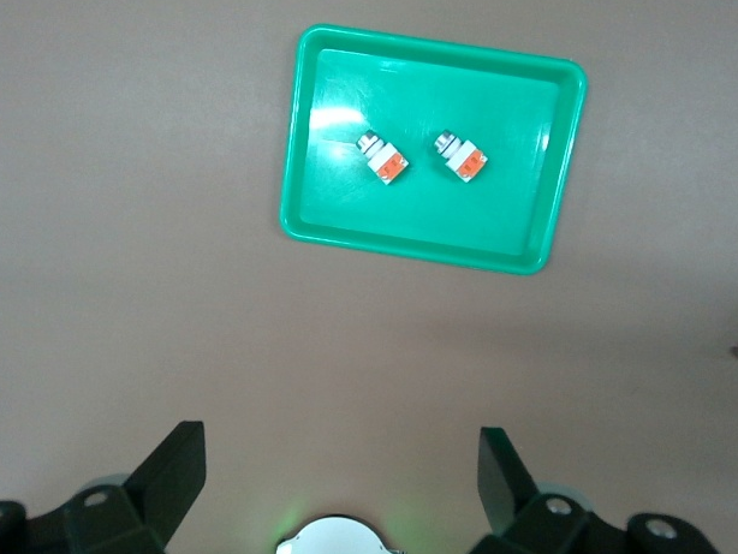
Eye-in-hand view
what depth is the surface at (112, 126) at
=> 23.1 in
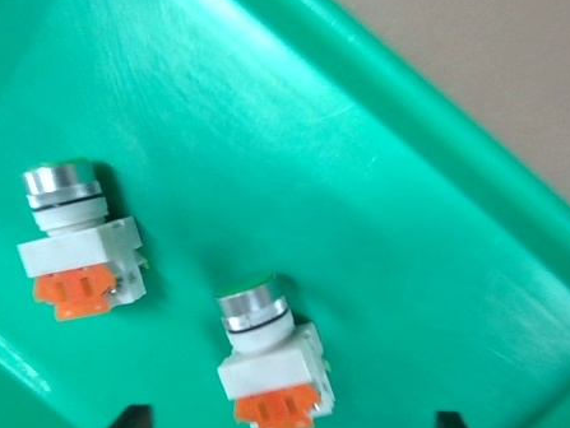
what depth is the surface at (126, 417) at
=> 5.5 in
